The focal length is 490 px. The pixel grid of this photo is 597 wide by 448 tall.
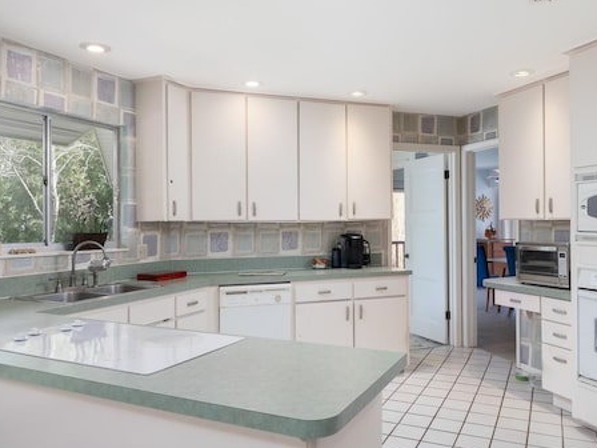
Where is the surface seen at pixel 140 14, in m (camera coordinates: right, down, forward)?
(-0.81, -1.08, 2.63)

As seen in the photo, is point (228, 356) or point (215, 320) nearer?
point (228, 356)

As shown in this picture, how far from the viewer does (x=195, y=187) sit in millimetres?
3902

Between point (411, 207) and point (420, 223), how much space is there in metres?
0.28

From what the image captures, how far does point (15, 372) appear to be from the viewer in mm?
1393

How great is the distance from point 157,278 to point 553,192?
2.98m

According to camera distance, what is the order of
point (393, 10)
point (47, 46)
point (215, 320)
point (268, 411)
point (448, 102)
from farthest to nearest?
point (448, 102), point (215, 320), point (47, 46), point (393, 10), point (268, 411)

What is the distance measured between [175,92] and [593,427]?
3.67m

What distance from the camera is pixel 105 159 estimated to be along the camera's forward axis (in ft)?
12.2

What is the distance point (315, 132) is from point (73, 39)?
1.97 meters

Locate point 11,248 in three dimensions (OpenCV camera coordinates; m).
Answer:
(-1.71, 0.15, 3.00)

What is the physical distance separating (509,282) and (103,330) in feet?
10.1

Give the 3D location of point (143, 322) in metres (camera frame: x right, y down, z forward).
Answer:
(-0.95, 0.61, 3.00)

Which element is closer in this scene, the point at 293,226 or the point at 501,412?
the point at 501,412

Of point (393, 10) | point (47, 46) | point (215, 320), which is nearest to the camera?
point (393, 10)

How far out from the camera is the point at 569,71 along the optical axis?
3.07 m

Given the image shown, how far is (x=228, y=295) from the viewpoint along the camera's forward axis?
3.71 metres

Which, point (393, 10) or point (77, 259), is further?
point (77, 259)

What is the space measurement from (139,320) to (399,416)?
179 centimetres

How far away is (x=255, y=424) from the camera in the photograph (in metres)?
0.99

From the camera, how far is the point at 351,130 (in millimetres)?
4381

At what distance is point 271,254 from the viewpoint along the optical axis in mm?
4436

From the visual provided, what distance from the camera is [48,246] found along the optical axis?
3.22m
